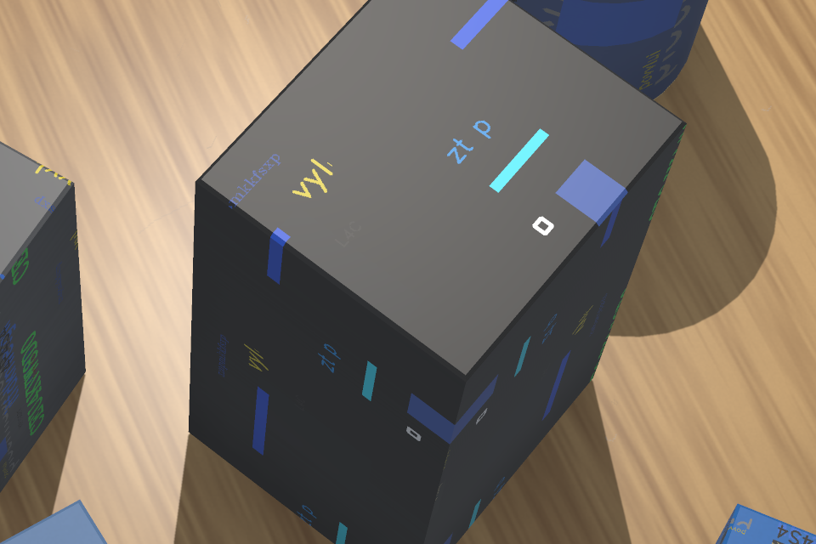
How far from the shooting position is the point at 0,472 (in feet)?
1.937

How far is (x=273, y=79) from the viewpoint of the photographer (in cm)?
65.4

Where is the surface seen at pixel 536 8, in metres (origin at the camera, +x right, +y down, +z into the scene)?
(0.030, -0.061, 0.608)

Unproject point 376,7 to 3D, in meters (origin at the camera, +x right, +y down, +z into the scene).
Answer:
(-0.006, -0.052, 0.518)

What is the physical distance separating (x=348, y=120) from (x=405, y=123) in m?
0.011

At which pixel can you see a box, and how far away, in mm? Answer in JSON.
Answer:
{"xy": [416, 263], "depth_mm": 494}

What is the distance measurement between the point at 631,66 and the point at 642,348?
6.8cm

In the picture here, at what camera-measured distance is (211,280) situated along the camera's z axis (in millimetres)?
530

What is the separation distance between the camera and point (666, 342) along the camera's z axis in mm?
631

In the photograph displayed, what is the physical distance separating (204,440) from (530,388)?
3.58 inches

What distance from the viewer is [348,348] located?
51.0cm

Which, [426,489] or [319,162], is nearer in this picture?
[319,162]

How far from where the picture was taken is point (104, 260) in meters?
0.628

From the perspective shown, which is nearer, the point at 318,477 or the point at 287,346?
the point at 287,346

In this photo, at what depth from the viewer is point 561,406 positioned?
0.609m

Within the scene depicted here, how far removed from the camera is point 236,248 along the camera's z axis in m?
0.510

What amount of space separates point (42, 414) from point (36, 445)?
0.011m

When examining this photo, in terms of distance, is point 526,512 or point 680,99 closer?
point 526,512
